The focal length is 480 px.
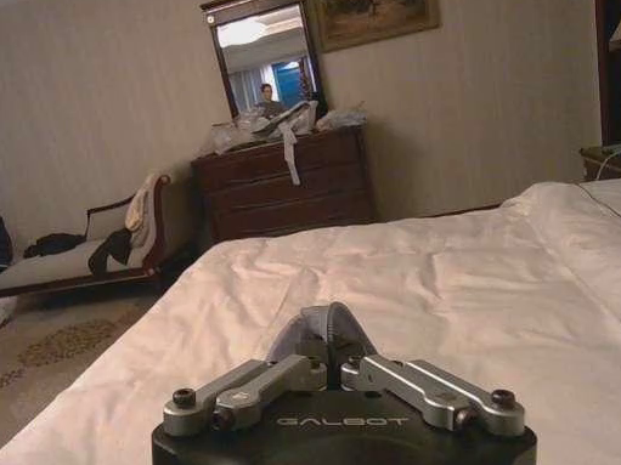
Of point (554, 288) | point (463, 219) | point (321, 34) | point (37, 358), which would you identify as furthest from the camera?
point (321, 34)

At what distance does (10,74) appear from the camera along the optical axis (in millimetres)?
3804

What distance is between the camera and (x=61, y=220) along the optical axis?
13.513 ft

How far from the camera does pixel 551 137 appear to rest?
3373mm

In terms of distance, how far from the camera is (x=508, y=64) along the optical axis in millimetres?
3278

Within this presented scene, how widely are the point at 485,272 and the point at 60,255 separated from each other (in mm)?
3306

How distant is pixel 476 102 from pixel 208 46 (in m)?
1.99

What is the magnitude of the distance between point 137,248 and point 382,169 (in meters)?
1.86

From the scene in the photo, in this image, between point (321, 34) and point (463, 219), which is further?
point (321, 34)

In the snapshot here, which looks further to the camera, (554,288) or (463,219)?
(463,219)

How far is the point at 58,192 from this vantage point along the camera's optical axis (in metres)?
4.05

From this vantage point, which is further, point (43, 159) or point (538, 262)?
point (43, 159)

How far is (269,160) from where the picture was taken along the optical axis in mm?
3176

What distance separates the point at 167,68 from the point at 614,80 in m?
3.10

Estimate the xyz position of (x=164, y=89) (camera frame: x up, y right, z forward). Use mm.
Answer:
(1108, -1125, 3663)

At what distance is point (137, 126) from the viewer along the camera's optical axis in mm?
3778

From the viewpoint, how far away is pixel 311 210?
3.23 meters

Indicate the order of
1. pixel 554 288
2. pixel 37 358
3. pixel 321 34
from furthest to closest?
pixel 321 34 > pixel 37 358 > pixel 554 288

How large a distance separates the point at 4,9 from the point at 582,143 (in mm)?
4445

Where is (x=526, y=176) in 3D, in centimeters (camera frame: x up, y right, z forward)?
(40.5, 156.9, 346.7)

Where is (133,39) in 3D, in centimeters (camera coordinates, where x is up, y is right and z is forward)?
(146.7, -134.4, 358.9)

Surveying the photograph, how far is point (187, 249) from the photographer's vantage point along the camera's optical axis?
3.76 m

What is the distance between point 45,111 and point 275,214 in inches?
86.32
